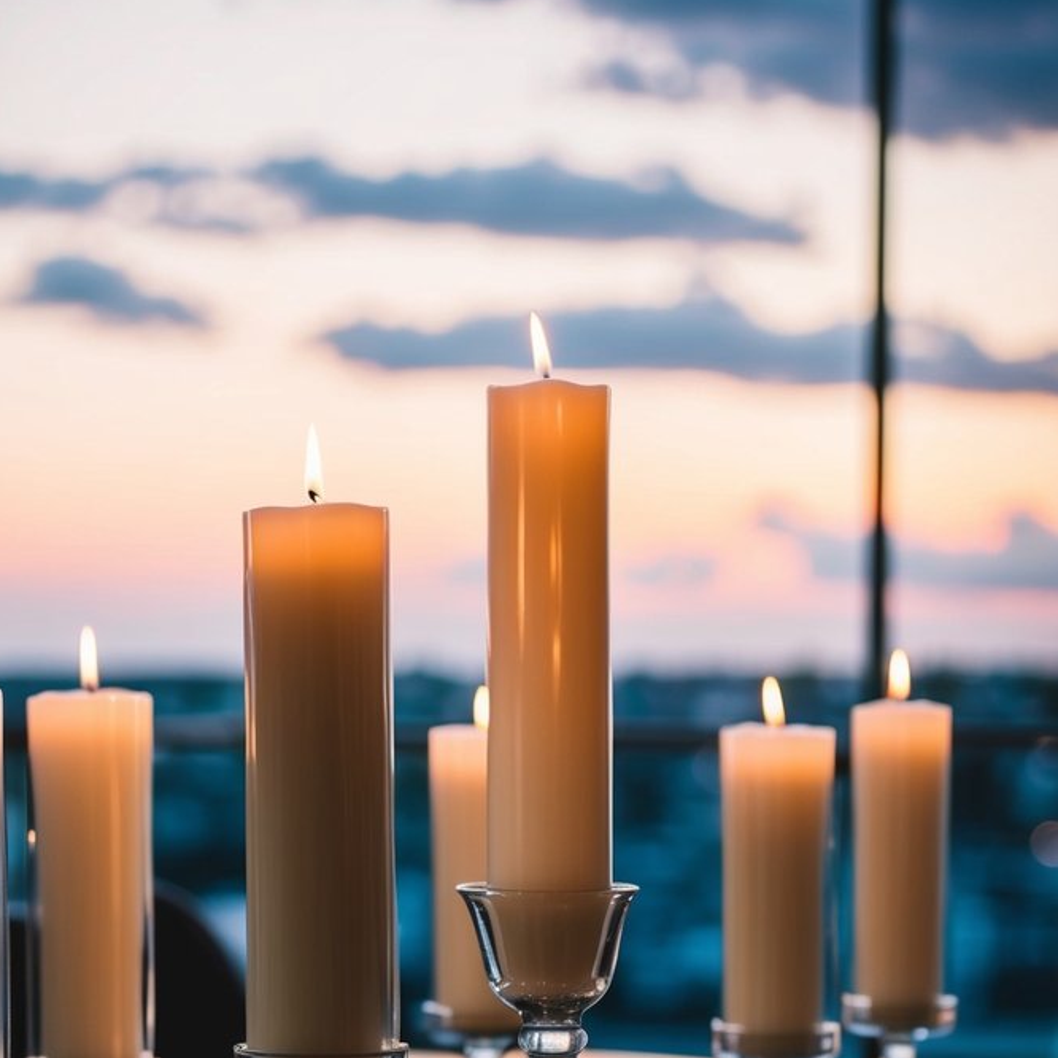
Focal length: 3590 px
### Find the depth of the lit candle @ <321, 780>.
I'd say 1.28 metres.

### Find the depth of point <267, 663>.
I'd say 1.29 metres.

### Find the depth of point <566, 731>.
I'd say 1.38 metres.

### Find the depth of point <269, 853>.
I'd say 1.29 metres.

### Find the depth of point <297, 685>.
I'd say 1.28 metres.

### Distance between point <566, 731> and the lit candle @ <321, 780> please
Straight line: 0.14 metres.

